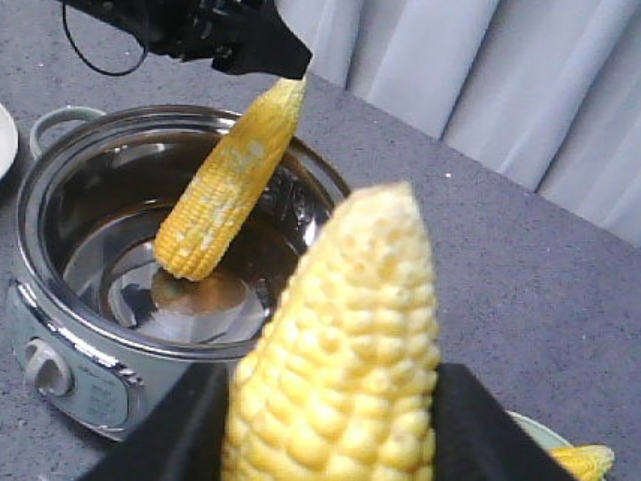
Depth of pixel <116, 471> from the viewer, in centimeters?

Around 8.2 centimeters

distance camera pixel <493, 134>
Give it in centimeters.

Around 83.4 centimeters

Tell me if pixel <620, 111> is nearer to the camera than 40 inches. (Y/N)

Y

